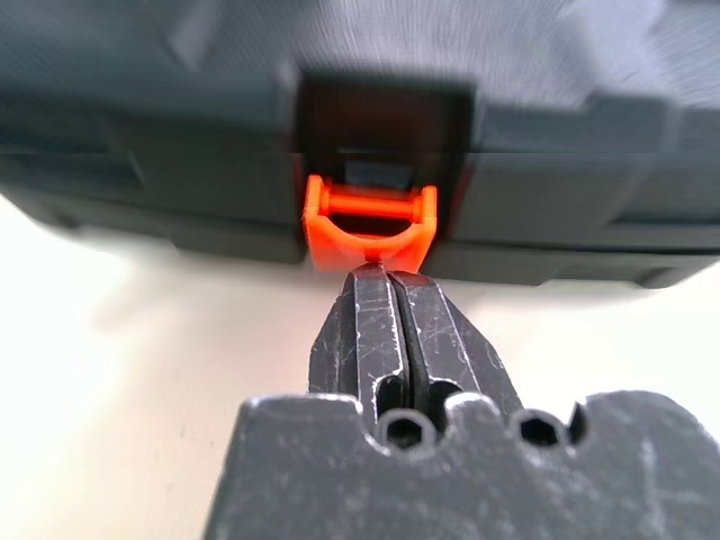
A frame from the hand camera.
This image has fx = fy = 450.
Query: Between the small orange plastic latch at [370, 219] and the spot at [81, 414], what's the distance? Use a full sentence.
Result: Measured in 3D, the distance from the small orange plastic latch at [370, 219] to the spot at [81, 414] is 9.1 centimetres.
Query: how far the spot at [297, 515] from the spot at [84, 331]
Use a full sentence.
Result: The actual distance between the spot at [297, 515] and the spot at [84, 331] is close to 10.9 centimetres.
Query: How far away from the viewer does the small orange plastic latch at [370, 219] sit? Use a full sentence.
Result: The small orange plastic latch at [370, 219] has a depth from the camera of 9.3 centimetres.
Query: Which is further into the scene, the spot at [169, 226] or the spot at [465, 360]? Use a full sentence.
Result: Between the spot at [169, 226] and the spot at [465, 360], the one lying at greater depth is the spot at [169, 226].
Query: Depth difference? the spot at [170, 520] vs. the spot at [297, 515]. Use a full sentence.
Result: From the viewpoint, the spot at [170, 520] is farther than the spot at [297, 515] by approximately 6.2 centimetres.
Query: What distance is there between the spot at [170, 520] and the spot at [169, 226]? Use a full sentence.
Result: A string stretched from the spot at [170, 520] to the spot at [169, 226] would measure 7.2 centimetres.
